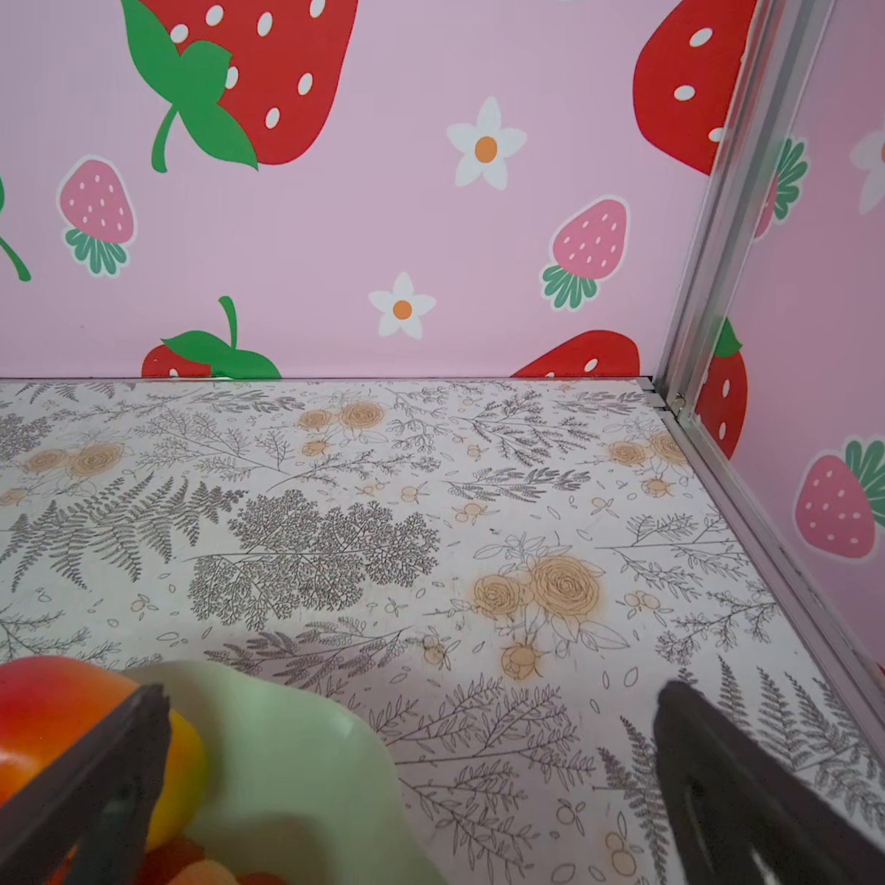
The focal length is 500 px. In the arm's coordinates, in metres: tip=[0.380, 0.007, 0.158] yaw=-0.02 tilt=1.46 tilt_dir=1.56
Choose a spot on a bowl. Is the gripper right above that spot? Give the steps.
Bowl: at (296, 751)
Spot straight below the gripper: below the picture
Error right in the picture ~ -0.042 m
Error up in the picture ~ 0.039 m
Picture right, in the arm's axes = (cos(yaw), sin(yaw)) = (cos(-0.02), sin(-0.02)) = (1.000, -0.020)
Picture up, in the arm's axes = (-sin(yaw), cos(yaw)) = (0.020, 1.000)
Move = error right * picture right + error up * picture up = -0.042 * (1.000, -0.020) + 0.039 * (0.020, 1.000) = (-0.041, 0.040) m
New position = tip + move = (0.380, 0.007) + (-0.041, 0.040) = (0.339, 0.047) m
Distance to move = sqrt((-0.041)**2 + 0.040**2) = 0.057 m
Lined up (within 0.02 m)? 0.057 >= 0.02, so no
